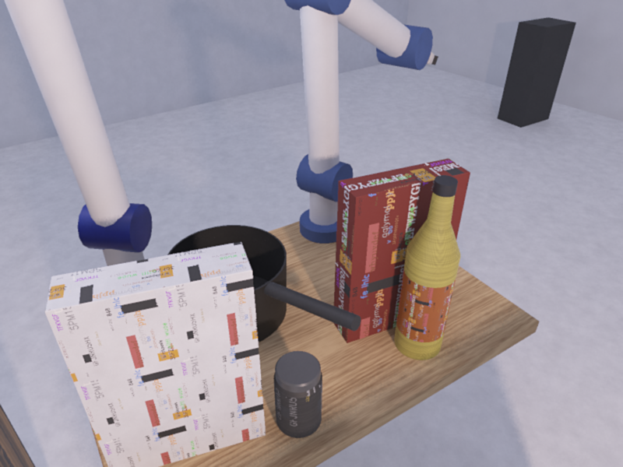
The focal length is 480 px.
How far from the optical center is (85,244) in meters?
0.791

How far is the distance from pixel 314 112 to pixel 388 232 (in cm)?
30.6

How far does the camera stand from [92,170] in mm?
700

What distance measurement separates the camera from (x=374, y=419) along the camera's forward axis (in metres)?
0.681

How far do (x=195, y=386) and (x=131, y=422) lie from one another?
85 mm

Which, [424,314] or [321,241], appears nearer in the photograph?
[424,314]

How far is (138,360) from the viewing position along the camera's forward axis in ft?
1.690

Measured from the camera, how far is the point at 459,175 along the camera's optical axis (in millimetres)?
701

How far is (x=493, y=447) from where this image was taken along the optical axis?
139.9cm

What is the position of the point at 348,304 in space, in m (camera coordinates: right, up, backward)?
(0.058, -0.111, -0.753)

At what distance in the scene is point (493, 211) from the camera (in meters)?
2.491

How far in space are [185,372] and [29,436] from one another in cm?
119.7

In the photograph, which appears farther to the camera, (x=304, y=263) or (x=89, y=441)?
(x=89, y=441)

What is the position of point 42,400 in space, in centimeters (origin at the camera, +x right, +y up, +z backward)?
(-84.9, -52.7, -152.6)

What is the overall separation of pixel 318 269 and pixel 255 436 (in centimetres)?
37.9

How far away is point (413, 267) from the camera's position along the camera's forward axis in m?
0.685

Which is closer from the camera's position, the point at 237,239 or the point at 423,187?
the point at 423,187
